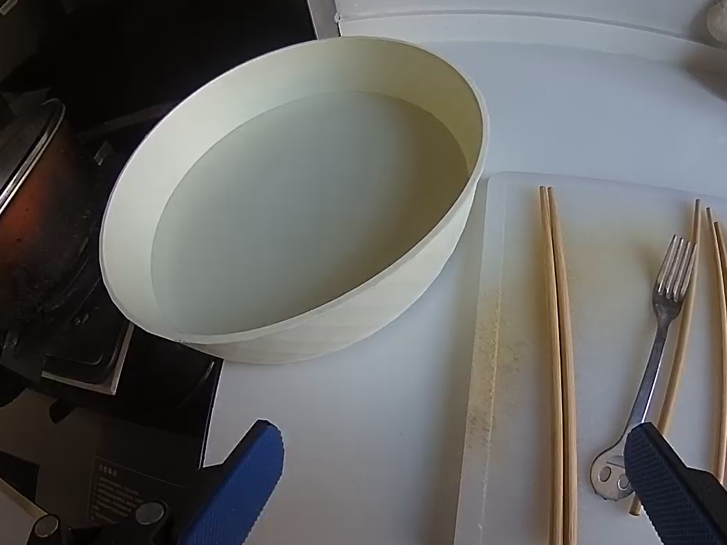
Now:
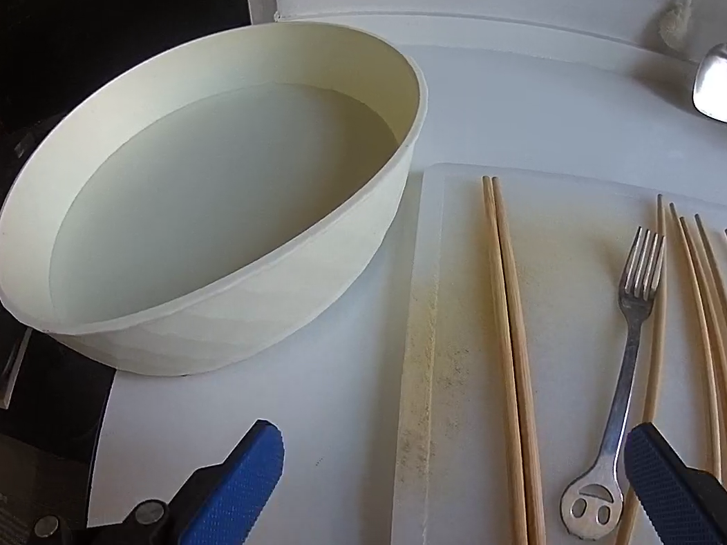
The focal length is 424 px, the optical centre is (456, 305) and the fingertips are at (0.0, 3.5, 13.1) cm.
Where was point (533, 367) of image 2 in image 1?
[576, 358]
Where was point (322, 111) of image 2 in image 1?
[391, 120]
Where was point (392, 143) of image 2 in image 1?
[462, 169]
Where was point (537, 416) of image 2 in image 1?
[577, 399]
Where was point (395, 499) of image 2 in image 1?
[464, 462]
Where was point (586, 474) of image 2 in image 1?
[612, 447]
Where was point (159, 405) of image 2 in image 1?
[263, 387]
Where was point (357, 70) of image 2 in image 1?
[423, 84]
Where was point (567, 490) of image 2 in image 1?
[596, 459]
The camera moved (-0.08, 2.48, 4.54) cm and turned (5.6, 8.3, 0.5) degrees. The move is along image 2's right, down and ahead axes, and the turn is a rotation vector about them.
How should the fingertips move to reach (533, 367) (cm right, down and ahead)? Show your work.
Same point in image 1: (576, 358)
Lens distortion: small
Corrected for the turn = (576, 358) rotated by (-5.6, -8.3, -0.5) degrees = (514, 398)
Disparity in y = 398 - 367 = 31 px
Pixels from centre = 398 - 305 = 93 px
Depth = (focal length * move down - pixels from centre * move ahead) / disparity = (424 * 2.48 - 93 * 4.54) / 31 = (1051.52 - 422.22) / 31 = 629.3 / 31 = 20.3 cm
Right of the camera = (x - centre x) * depth / focal length = (533 - 456) * 20.3 / 424 = 3.7 cm
Down from the camera = (y - centre y) * depth / focal length = (367 - 305) * 20.3 / 424 = 3.0 cm
Offset = (right, down, depth) - fingertips = (3.7, 3.0, 20.3) - (0.0, 3.5, 13.1) = (3.7, -0.5, 7.2) cm
Would closing now pinch that exact spot? no
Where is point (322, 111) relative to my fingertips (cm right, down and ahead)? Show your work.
Same point in image 1: (391, 120)
Lens distortion: too large to triangulate
Depth ≈ 28.0 cm
Right of the camera ≈ -10.0 cm
Down from the camera ≈ -14.4 cm
Offset = (right, down, depth) - fingertips = (-10.0, -14.4, 28.0) - (0.0, 3.5, 13.1) = (-10.0, -17.9, 14.9) cm
Would closing now pinch that exact spot? no
